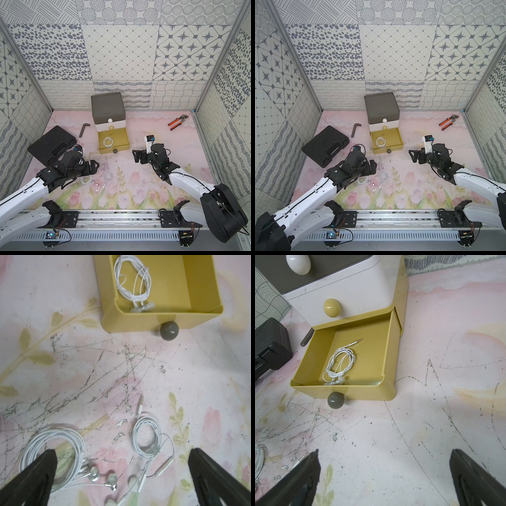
Question: is the white coiled wired earphone at x=340, y=363 more right than the gripper fingers
Answer: No

Question: Measured only along the gripper's pointing direction, how far away from the fingertips is the white coiled wired earphone at x=340, y=363?
Answer: 9.6 inches

